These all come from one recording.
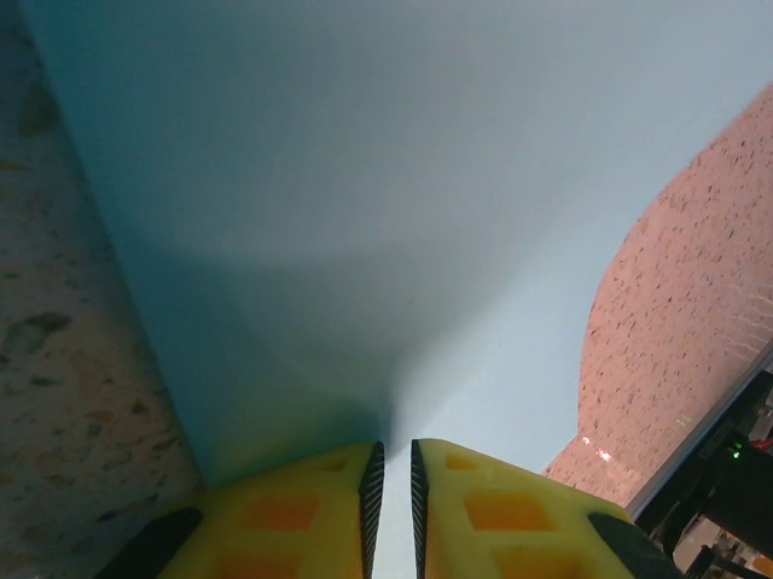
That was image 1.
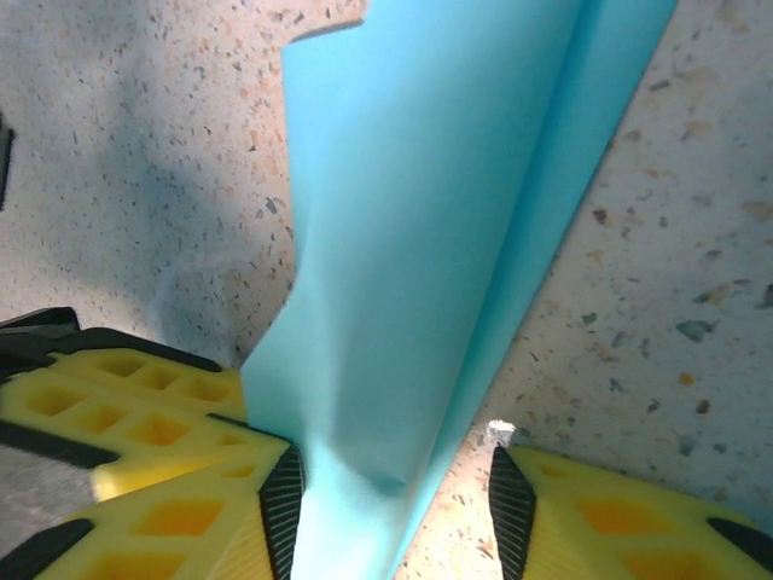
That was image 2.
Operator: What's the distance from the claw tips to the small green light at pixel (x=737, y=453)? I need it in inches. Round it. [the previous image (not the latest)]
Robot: Approximately 13 inches.
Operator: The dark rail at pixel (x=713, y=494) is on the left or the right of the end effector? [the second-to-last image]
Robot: Hmm, right.
